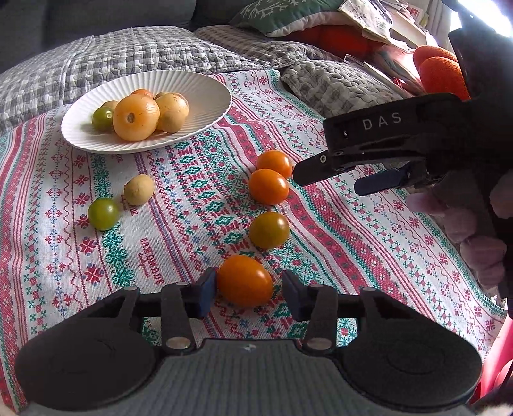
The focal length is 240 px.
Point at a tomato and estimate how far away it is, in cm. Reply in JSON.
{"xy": [245, 281], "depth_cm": 13.6}
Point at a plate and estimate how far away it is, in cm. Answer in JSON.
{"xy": [205, 93], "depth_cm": 28.2}
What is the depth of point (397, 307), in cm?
7.5
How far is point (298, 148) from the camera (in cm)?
28.2
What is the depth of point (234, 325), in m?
0.14
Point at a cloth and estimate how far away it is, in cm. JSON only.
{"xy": [337, 224], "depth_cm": 21.6}
